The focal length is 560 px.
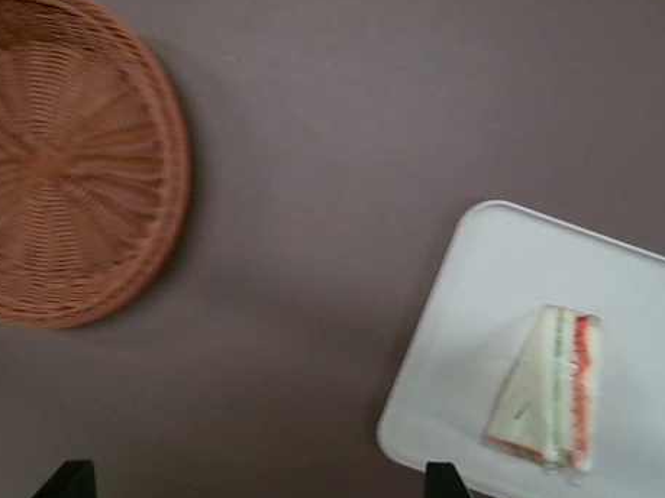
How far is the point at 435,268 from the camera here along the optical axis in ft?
1.699

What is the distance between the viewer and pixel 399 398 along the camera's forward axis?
1.742 ft

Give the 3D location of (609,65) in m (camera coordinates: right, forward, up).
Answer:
(0.230, 0.489, 0.152)

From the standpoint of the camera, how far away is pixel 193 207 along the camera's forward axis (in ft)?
1.725

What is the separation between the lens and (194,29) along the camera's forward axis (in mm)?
508

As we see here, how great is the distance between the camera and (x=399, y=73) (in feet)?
1.646

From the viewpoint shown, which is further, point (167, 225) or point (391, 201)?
point (391, 201)

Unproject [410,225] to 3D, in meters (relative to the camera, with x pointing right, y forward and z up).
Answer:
(0.070, 0.516, 0.021)

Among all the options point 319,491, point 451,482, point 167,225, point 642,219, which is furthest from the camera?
point 319,491

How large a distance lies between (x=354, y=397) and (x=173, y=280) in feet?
0.685

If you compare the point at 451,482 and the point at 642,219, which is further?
the point at 642,219

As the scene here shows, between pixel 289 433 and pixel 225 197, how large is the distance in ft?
0.785

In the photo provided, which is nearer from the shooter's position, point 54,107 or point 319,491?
point 54,107

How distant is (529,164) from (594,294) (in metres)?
0.130

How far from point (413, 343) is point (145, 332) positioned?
0.858 ft

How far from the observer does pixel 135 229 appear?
516 millimetres

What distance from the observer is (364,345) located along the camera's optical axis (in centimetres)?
53.1

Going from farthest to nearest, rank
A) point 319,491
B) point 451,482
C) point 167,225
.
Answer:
1. point 319,491
2. point 167,225
3. point 451,482

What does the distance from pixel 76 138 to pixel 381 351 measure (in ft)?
1.134

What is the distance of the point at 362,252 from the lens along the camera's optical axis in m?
0.521

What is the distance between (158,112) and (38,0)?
134mm

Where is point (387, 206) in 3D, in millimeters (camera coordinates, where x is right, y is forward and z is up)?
(49, 515, 38)

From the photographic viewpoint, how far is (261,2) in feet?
1.647
